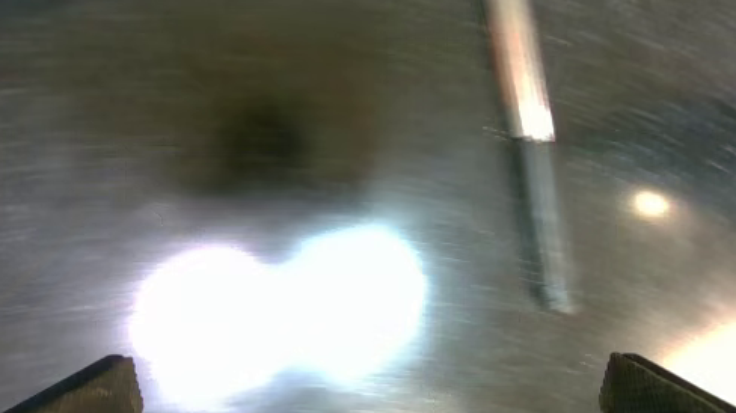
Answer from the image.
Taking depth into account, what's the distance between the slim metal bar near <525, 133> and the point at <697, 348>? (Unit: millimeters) Approximately 146 millimeters.
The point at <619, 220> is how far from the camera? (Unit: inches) Approximately 9.0 inches.
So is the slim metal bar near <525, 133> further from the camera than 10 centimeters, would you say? Yes.
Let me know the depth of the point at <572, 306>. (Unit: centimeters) Approximately 23.0 centimeters.
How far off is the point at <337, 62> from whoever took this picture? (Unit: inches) Approximately 7.8 inches.
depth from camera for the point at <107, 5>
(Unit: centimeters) Approximately 18.1 centimeters.
